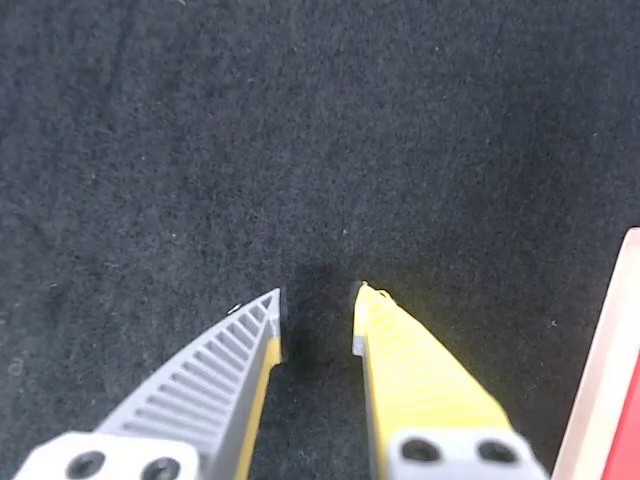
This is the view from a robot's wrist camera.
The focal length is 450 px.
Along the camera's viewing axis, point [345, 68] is 14.3 cm out.
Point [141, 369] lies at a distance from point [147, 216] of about 4.6 cm.
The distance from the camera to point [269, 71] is 14.0 cm.
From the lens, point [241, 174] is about 13.9 cm away.
